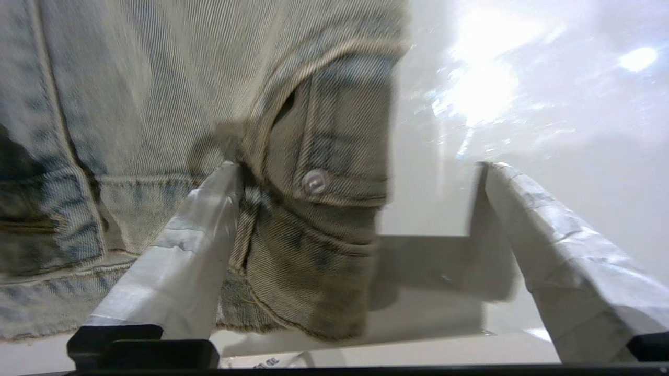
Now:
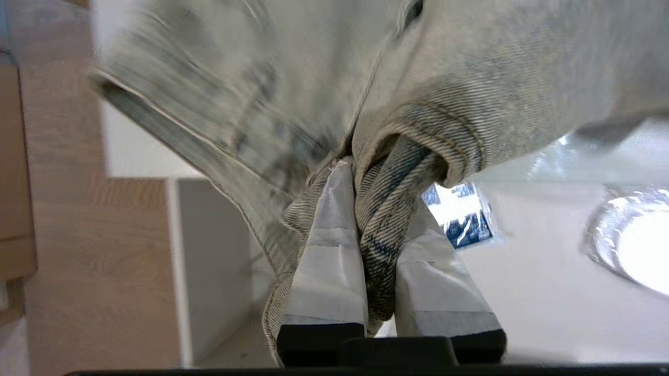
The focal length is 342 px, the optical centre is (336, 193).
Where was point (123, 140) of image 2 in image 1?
out of view
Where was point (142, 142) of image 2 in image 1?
out of view
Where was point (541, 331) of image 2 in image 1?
out of view
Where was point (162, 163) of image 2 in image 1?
out of view
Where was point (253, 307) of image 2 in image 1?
out of view
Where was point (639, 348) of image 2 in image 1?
out of view
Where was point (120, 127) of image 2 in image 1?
out of view
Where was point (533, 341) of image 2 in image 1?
out of view
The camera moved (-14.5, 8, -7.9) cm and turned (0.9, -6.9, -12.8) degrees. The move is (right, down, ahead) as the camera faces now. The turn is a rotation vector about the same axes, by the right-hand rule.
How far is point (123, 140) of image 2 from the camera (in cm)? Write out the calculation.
In image 1: out of view, so can't triangulate
Estimated depth ≈ 36.1 cm
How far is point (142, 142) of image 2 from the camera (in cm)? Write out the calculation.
In image 1: out of view, so can't triangulate
Estimated depth ≈ 35.4 cm
